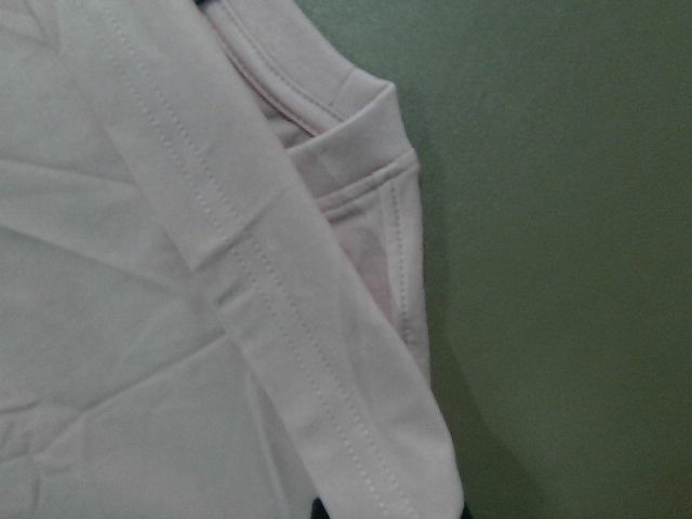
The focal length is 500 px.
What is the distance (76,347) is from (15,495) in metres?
0.048

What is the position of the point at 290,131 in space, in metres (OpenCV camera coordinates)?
(-0.017, -0.037, 0.145)

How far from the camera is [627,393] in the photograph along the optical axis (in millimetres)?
146

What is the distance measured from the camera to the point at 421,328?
0.478 ft

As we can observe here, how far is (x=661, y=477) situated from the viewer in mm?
146

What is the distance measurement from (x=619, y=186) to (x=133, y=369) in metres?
0.151

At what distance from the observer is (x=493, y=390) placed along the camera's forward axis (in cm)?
14.6

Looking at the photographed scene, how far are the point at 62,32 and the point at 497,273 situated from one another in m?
0.143

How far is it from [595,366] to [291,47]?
12.8cm

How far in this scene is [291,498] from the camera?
147mm

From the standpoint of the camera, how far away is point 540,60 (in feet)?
0.473

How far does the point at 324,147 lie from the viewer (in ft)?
0.471

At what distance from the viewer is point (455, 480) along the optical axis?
0.141 m

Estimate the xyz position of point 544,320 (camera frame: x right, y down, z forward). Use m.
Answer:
(0.057, 0.018, 0.146)

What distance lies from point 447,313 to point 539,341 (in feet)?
0.092

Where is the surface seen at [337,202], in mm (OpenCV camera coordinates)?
(-3, -16, 145)

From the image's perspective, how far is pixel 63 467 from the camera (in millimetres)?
147

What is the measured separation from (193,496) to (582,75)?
0.167m
